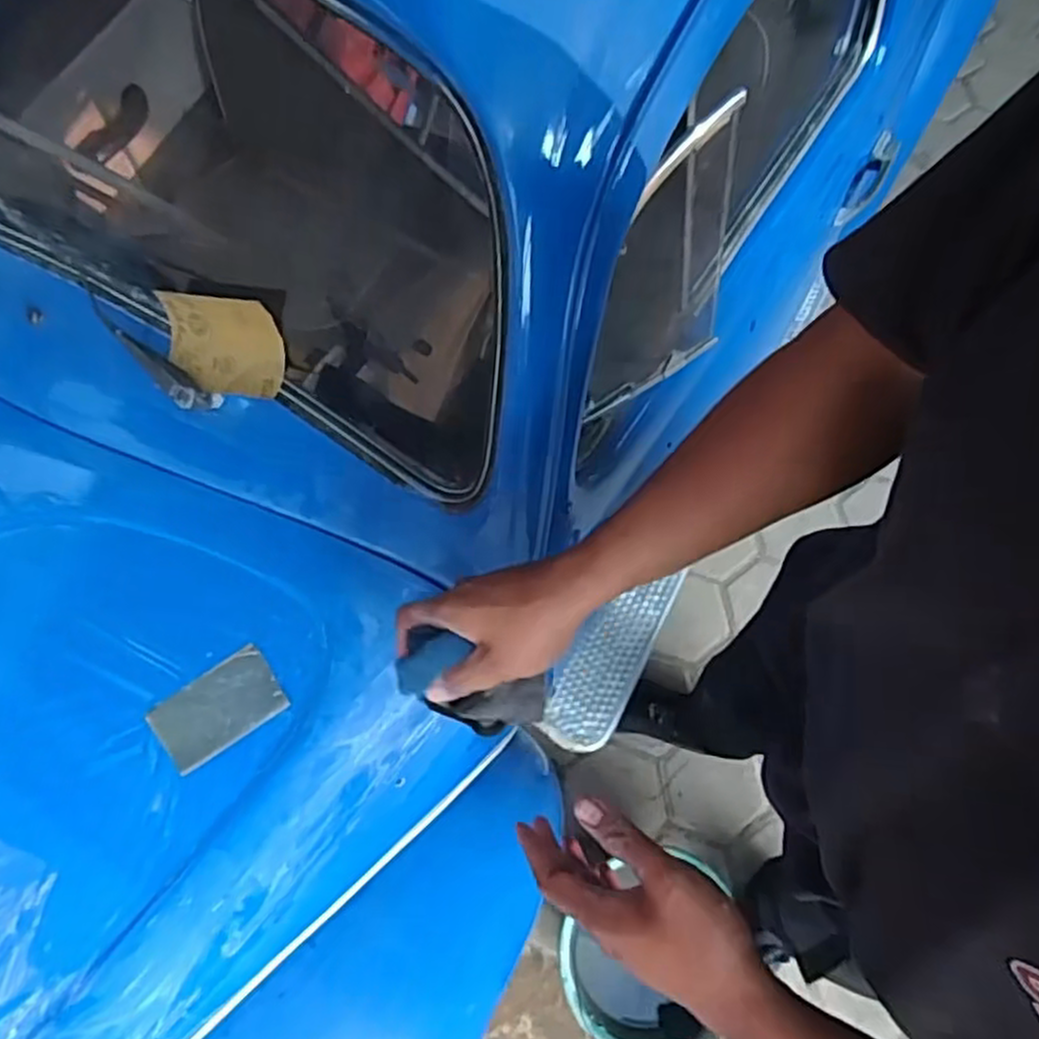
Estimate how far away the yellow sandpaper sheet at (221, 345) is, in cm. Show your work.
Endpoints: (169, 353), (286, 353)
Real size ≈ 11.9 cm
Apparent size = 286 - 169 = 117 px
Focal length ≈ 730 px
Distance = focal length × real size / apparent size = 730 × 11.9 / 117 = 74.2 cm
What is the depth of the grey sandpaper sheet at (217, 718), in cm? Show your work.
Endpoints: (161, 748), (274, 673)
Real size ≈ 12.9 cm
Apparent size = √((274 - 161)² + (748 - 673)²) = 136 px
Distance = focal length × real size / apparent size = 730 × 12.9 / 136 = 69.2 cm
